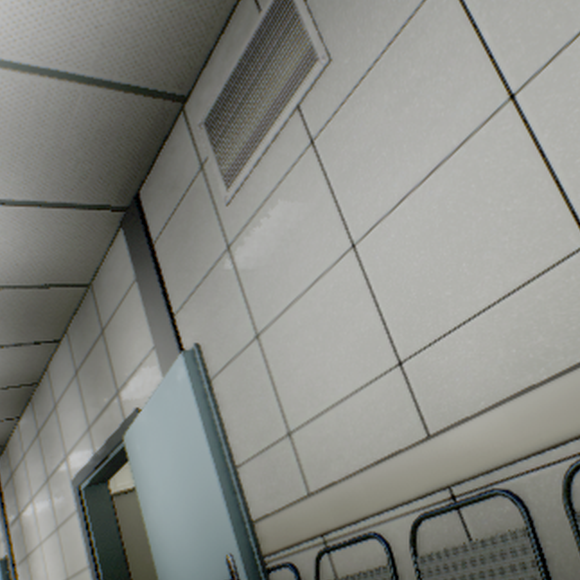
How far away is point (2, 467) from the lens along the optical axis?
8.04 metres

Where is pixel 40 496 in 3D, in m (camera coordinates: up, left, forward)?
(-2.18, 2.52, 6.51)

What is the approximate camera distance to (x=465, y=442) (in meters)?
1.71

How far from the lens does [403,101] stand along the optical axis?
1935 mm

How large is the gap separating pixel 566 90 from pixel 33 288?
4000 millimetres

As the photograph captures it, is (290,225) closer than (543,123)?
No

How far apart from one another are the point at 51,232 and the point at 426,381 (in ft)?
9.46

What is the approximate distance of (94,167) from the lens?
351cm

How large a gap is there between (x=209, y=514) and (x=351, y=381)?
3.73 ft

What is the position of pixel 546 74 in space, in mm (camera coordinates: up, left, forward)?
(585, -700, 1483)

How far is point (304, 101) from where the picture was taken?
7.85ft

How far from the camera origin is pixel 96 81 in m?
2.98

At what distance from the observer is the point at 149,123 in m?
3.30

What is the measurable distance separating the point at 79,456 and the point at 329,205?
12.9ft

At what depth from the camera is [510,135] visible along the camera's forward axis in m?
1.59

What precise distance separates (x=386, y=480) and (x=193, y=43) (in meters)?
2.18

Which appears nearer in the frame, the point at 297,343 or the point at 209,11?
the point at 297,343

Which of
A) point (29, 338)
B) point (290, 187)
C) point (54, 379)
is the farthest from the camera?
point (54, 379)

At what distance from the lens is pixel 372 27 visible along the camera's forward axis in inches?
80.5

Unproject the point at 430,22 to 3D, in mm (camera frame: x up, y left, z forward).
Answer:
(853, -458, 1822)

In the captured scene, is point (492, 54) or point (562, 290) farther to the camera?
point (492, 54)

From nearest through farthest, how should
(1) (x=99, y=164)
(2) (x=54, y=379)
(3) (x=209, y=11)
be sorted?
(3) (x=209, y=11) < (1) (x=99, y=164) < (2) (x=54, y=379)

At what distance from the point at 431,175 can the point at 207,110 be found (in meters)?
1.55
